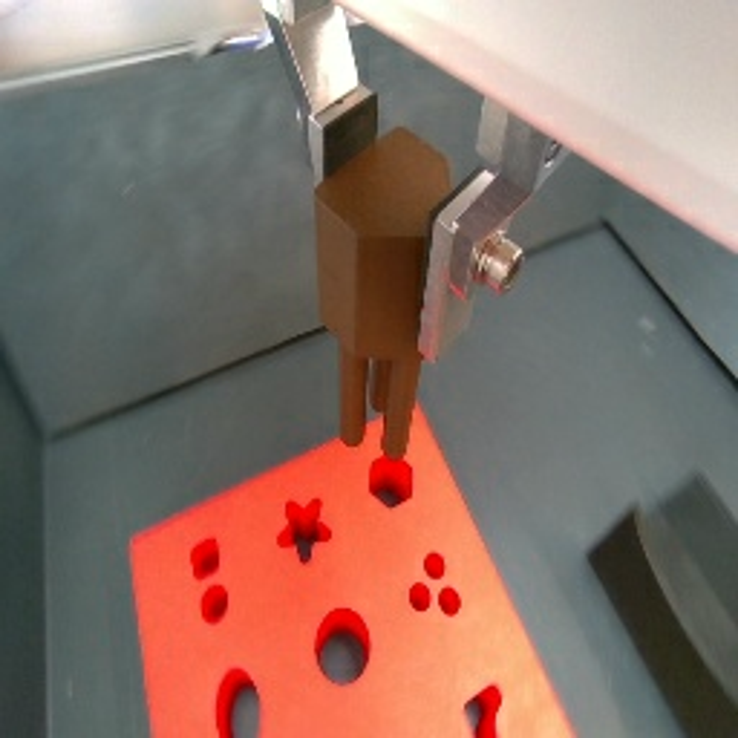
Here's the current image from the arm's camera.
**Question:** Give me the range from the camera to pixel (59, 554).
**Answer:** 35.3 centimetres

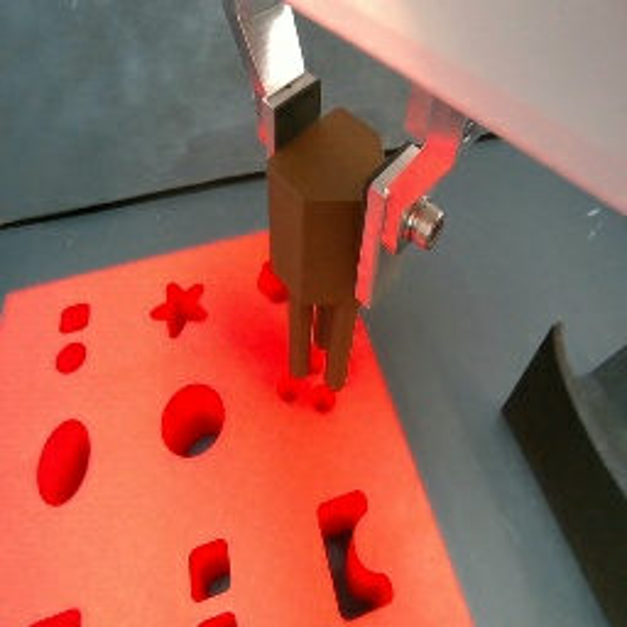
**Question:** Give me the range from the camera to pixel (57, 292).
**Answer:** 26.0 centimetres

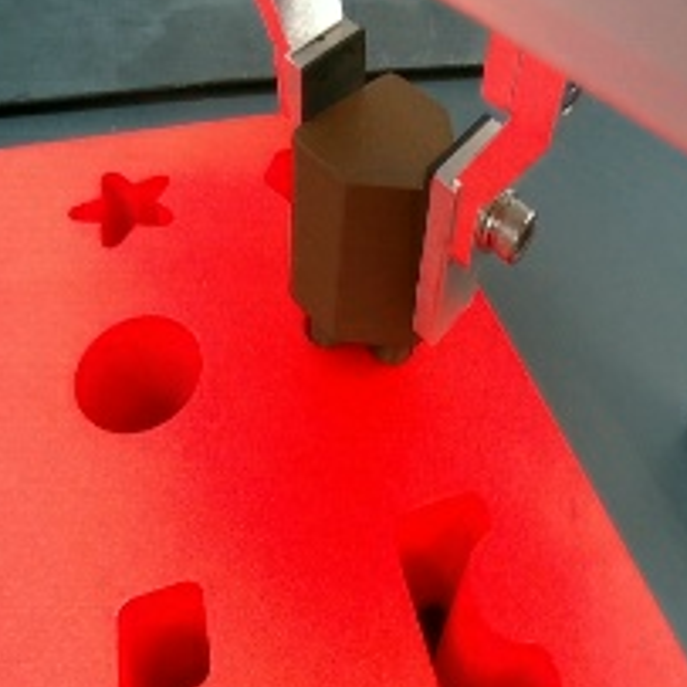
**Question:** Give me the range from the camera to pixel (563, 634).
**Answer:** 11.5 centimetres

